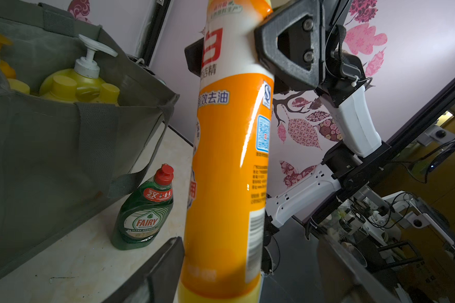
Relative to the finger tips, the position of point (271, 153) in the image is higher.
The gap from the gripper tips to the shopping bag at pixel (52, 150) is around 26.2 cm.
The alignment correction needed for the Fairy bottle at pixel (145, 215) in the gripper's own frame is 19.6 cm to the left and 16.5 cm down.
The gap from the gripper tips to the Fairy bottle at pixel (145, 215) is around 31.3 cm.
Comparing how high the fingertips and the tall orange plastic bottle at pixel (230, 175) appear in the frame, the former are lower.
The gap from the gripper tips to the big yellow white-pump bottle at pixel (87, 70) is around 44.1 cm.
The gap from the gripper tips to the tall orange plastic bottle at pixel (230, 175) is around 3.9 cm.
